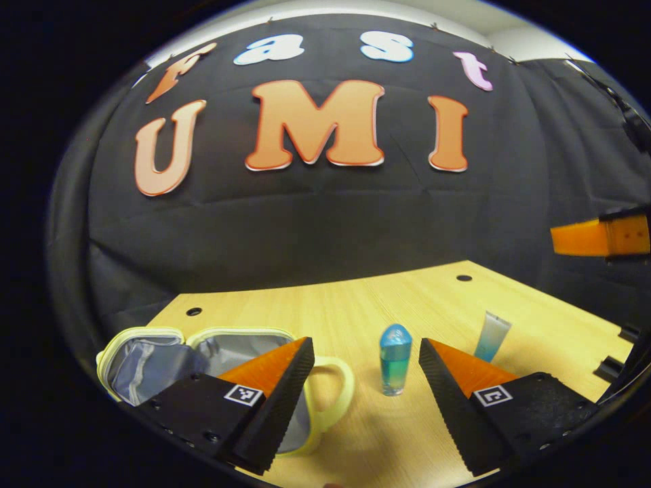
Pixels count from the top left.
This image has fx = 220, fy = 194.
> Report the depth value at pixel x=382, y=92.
~48.5 cm
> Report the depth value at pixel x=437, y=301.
~47.7 cm
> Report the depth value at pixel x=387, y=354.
~20.8 cm
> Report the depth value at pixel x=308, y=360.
~12.9 cm
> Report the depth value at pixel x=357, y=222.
~61.4 cm
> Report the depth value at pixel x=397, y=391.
~22.8 cm
